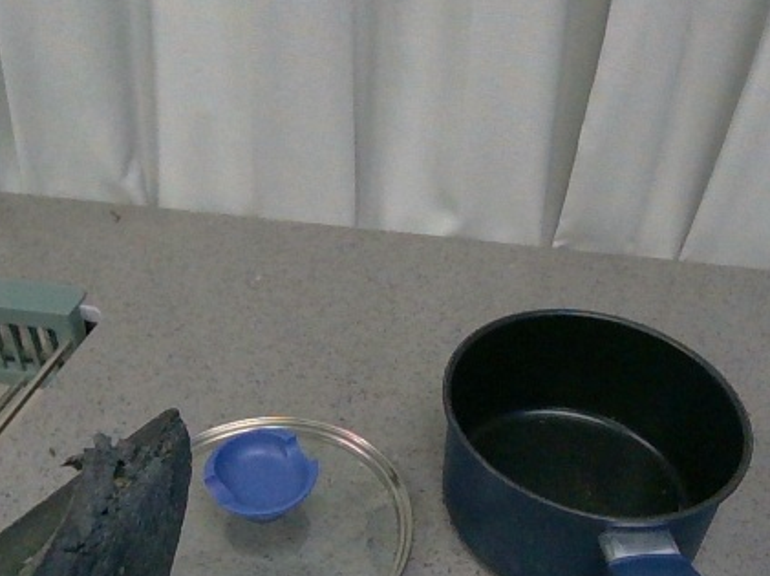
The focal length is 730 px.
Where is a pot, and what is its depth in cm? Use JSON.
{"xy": [598, 443], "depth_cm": 48.5}
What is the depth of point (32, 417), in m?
0.492
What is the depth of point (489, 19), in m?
0.604
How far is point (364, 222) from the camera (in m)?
0.746
